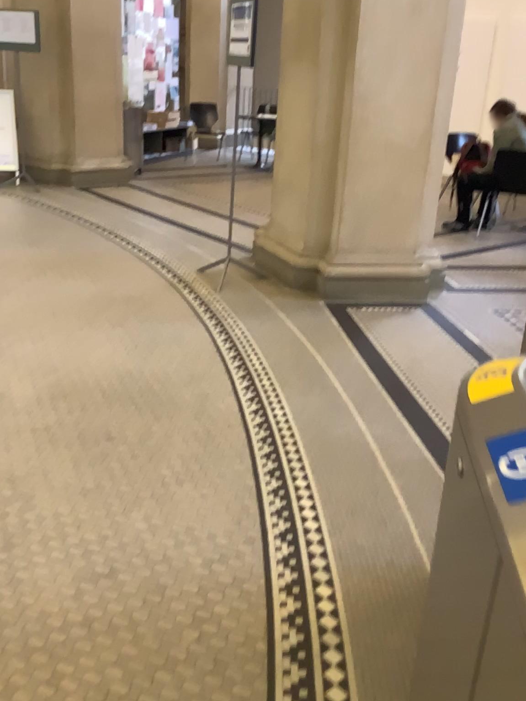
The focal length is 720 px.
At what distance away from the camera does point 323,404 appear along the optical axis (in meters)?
3.33

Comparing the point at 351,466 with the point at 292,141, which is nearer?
the point at 351,466

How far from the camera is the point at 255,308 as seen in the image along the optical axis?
14.7 feet

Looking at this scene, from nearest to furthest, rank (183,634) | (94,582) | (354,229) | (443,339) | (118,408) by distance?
(183,634) < (94,582) < (118,408) < (443,339) < (354,229)

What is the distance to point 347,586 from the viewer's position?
2.20m

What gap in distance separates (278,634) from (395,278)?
317 centimetres

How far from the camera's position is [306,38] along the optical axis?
4550mm

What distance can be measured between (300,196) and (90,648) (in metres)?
3.53

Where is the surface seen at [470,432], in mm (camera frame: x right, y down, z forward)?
(311, 122, 1102)

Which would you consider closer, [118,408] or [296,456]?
[296,456]

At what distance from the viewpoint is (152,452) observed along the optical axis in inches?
112

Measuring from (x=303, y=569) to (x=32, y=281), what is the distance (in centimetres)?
314

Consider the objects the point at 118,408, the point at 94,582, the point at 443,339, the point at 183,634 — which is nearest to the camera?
the point at 183,634

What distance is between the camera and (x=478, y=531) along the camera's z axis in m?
0.96

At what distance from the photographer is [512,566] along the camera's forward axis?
2.56ft

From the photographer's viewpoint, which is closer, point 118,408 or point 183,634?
point 183,634

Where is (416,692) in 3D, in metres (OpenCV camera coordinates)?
(0.27, 0.61, 1.34)

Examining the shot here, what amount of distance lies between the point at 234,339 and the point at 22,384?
3.86ft

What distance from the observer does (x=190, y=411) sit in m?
3.19

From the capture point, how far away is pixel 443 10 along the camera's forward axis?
4204 mm

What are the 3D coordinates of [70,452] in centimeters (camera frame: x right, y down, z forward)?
(-75, 40, 281)

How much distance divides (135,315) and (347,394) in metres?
1.46

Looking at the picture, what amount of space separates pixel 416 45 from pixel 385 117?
45cm
